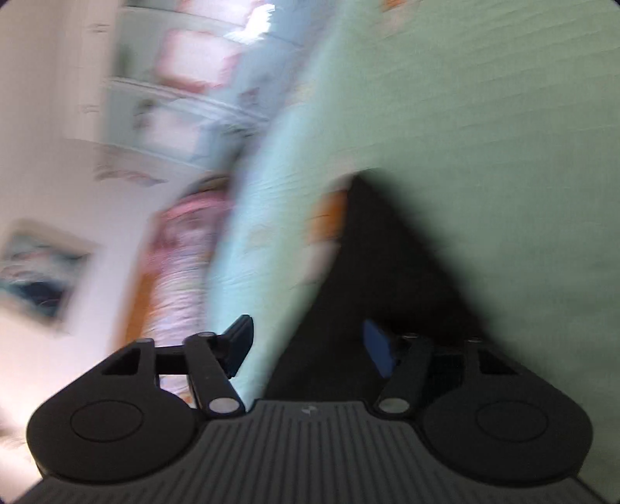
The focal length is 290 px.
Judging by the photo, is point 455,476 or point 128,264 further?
point 128,264

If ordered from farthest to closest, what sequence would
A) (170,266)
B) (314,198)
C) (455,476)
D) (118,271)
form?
(118,271), (170,266), (314,198), (455,476)

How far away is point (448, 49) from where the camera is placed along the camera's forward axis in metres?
0.19

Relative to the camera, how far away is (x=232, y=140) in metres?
2.48

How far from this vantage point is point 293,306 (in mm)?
406

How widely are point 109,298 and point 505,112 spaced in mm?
2192

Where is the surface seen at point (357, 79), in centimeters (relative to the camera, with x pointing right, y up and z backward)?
(7.0, 27.2, -39.0)

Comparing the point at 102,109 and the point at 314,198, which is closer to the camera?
the point at 314,198

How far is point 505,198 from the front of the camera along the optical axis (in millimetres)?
135

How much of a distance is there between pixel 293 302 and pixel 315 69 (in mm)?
670

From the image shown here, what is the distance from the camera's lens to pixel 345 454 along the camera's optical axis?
0.134ft

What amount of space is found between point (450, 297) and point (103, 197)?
2.77 meters

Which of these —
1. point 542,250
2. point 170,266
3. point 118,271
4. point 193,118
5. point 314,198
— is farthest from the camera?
point 193,118

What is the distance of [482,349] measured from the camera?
0.08 metres

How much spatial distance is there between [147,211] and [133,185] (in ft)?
1.24

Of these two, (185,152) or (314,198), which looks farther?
(185,152)

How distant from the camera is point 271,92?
215.3cm

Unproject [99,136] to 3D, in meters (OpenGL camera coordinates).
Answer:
(-2.167, 1.198, -2.182)

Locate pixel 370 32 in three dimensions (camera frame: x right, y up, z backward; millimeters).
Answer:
(99, 376, -381)

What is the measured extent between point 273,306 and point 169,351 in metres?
0.42

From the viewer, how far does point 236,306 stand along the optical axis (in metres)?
0.87

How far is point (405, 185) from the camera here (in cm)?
22.7

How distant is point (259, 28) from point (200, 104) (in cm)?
84.8
